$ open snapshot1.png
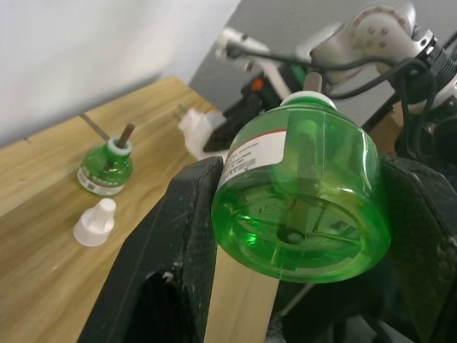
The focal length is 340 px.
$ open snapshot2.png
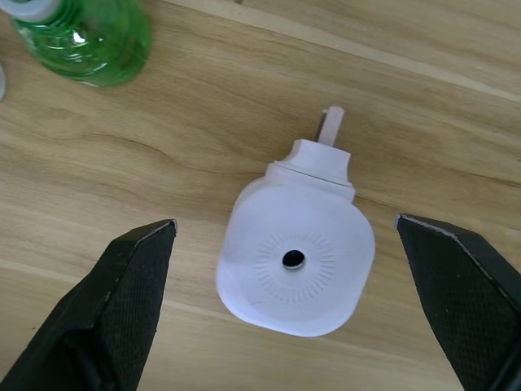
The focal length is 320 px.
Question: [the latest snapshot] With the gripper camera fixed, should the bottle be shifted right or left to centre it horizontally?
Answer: Right.

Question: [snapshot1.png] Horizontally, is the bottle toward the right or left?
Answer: Right.

